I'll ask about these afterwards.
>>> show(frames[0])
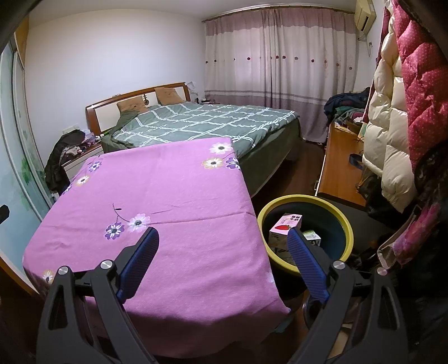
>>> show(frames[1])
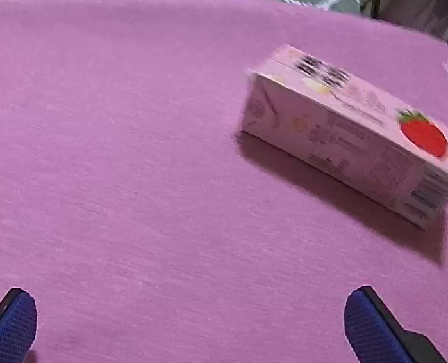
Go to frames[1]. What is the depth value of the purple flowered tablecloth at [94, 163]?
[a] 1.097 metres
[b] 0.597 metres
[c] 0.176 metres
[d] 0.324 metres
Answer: [c] 0.176 metres
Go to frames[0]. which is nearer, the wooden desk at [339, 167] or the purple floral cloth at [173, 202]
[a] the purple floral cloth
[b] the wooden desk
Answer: [a] the purple floral cloth
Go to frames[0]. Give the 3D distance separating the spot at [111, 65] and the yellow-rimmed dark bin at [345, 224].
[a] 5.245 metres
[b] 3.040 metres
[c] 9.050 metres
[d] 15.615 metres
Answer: [b] 3.040 metres
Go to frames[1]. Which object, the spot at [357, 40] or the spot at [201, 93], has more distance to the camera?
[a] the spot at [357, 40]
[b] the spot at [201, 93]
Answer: [a] the spot at [357, 40]
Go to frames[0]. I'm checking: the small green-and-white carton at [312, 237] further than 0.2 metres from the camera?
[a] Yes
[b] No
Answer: [a] Yes
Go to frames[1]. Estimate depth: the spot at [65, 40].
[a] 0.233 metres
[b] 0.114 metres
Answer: [a] 0.233 metres
